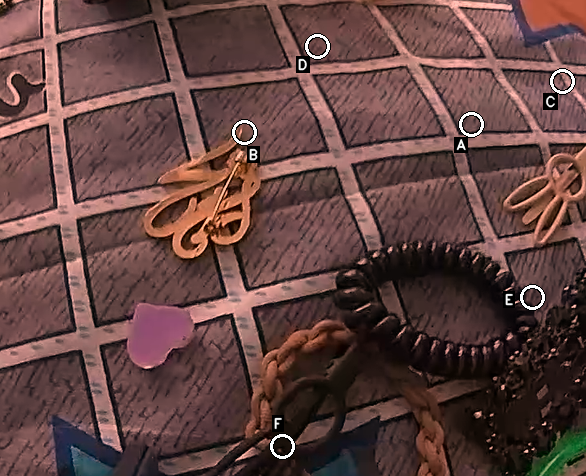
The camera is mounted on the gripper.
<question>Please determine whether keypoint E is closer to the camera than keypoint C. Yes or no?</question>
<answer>Yes</answer>
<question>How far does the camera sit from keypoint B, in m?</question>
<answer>0.159 m</answer>
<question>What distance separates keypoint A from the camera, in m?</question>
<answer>0.176 m</answer>
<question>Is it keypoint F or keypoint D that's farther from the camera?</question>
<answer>Keypoint D</answer>
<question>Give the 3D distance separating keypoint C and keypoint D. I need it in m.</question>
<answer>0.118 m</answer>
